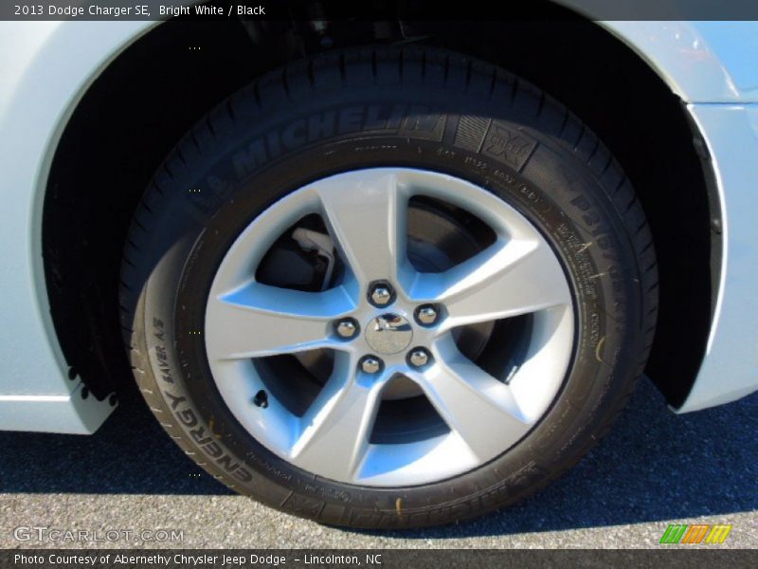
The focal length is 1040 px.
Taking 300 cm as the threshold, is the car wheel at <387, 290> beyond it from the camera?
No.
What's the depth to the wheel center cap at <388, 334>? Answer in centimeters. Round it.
Roughly 139 cm from the viewpoint.
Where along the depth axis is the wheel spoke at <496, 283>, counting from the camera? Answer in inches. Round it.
About 54 in from the camera.
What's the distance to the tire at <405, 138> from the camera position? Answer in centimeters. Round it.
It's roughly 129 cm from the lens.
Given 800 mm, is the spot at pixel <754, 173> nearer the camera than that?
No.
